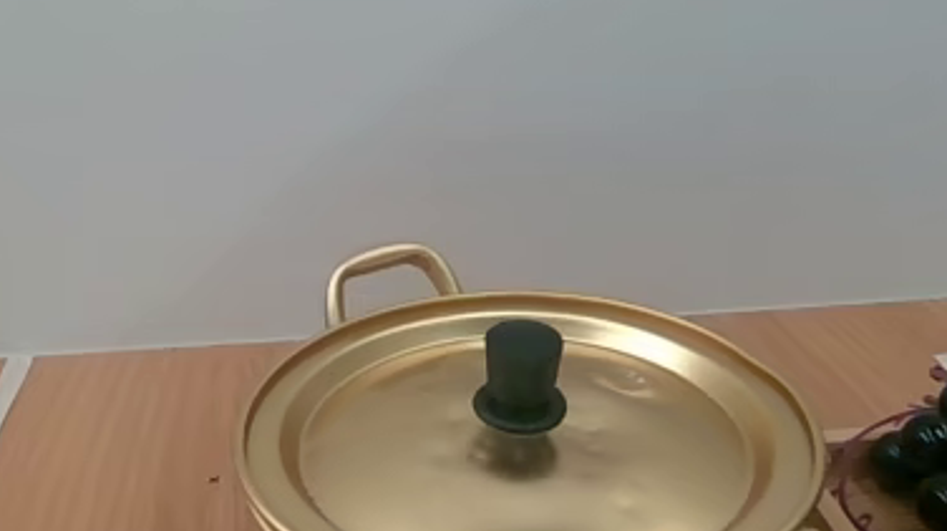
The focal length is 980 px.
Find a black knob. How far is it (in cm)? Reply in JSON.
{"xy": [520, 401], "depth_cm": 28.6}
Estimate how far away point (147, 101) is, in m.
0.440
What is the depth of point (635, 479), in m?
0.268
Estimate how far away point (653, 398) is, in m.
0.309
